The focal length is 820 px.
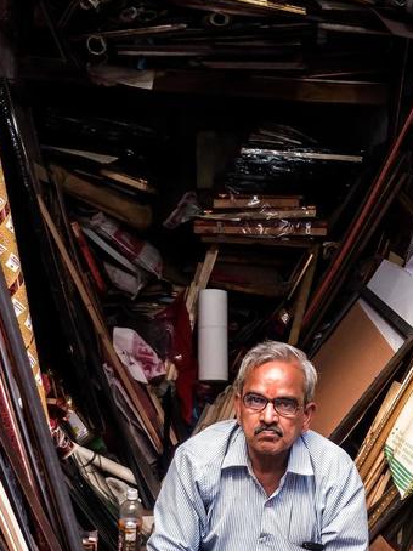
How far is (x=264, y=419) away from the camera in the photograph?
263cm

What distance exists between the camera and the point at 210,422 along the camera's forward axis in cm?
430

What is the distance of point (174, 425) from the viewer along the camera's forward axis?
444 centimetres

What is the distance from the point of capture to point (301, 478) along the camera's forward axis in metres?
2.75

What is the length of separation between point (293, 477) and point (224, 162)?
2.74 meters

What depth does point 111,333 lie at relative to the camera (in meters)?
4.54

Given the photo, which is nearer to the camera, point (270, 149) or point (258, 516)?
point (258, 516)

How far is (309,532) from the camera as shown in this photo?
107 inches

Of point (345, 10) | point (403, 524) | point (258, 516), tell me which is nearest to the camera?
point (258, 516)

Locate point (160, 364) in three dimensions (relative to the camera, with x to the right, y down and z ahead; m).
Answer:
(-0.25, 0.50, 4.55)

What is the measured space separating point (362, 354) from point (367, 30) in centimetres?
162

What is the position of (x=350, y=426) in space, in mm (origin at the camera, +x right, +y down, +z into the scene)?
(619, 650, 3471)

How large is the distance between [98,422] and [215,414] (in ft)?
1.96

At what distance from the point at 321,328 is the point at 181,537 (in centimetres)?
192

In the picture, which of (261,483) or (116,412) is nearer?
(261,483)

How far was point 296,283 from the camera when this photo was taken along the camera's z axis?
457cm

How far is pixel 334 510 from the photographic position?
8.97 ft

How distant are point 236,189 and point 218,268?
46 centimetres

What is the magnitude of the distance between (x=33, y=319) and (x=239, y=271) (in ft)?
4.01

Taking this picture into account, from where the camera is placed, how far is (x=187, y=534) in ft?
8.84

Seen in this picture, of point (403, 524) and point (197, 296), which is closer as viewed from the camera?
point (403, 524)

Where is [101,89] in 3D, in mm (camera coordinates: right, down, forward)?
(-616, -1102, 4936)

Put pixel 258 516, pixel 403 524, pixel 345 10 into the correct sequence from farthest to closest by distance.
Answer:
1. pixel 345 10
2. pixel 403 524
3. pixel 258 516
